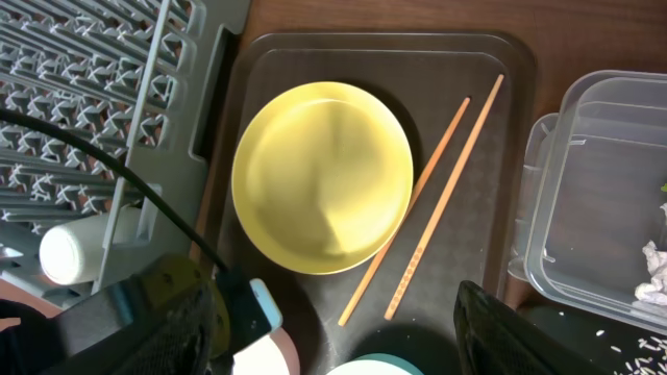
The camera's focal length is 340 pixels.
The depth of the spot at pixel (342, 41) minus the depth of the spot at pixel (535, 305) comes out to 78 mm.
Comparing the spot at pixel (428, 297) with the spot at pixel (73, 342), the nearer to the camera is the spot at pixel (73, 342).
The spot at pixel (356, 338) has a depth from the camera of 315 mm.
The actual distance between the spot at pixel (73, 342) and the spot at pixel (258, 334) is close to 128 mm.
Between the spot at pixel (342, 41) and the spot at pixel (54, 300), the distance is 379 mm.
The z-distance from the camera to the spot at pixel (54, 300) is 319 mm.
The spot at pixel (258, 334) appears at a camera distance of 241 mm.
